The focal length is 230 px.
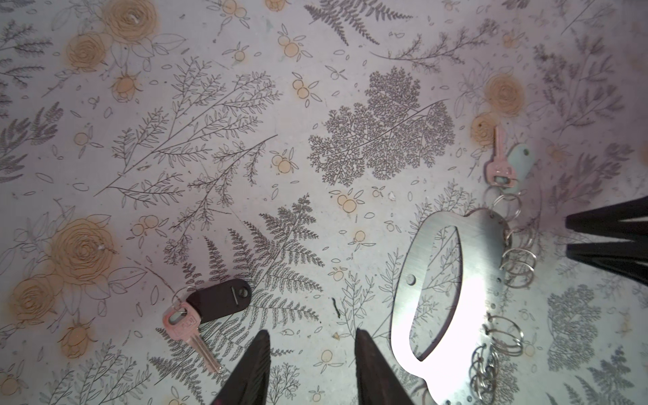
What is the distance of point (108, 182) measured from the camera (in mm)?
167

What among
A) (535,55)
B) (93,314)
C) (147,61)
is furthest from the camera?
(535,55)

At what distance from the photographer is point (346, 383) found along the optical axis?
0.560ft

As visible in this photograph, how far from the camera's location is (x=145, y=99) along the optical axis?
176mm

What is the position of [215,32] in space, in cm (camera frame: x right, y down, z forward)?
(-8.2, -13.9, 18.7)

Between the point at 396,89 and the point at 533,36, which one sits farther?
the point at 533,36

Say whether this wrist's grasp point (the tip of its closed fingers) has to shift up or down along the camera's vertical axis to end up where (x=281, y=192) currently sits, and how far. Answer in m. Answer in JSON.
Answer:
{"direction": "up", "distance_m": 0.066}

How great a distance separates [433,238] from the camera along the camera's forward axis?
0.189 meters

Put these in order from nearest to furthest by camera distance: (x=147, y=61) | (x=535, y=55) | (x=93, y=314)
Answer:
(x=93, y=314) < (x=147, y=61) < (x=535, y=55)

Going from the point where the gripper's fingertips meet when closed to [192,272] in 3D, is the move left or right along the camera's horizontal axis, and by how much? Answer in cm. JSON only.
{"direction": "left", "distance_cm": 8.8}

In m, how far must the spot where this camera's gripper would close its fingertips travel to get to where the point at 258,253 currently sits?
0.092

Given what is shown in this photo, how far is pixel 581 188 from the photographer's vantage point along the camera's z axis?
20.9 cm

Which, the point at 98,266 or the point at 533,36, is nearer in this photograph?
the point at 98,266

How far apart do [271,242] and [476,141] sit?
0.198 m

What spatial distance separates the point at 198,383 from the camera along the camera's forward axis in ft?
0.526

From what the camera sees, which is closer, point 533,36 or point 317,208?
point 317,208

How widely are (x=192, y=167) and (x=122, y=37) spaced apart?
0.370ft

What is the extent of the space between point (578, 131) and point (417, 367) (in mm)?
255

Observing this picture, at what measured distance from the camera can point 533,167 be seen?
20.6cm

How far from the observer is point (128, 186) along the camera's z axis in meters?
0.168

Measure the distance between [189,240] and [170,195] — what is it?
0.035 meters

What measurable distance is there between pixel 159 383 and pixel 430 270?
8.49 inches

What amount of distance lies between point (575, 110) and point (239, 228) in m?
0.328

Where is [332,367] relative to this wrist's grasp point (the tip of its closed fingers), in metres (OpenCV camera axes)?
(0.015, 0.058, 0.077)

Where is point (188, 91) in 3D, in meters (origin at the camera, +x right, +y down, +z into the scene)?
(-0.100, -0.090, 0.180)

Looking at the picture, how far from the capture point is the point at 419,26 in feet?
0.682

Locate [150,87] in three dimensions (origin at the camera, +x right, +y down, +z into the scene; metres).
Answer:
(-0.128, -0.092, 0.177)
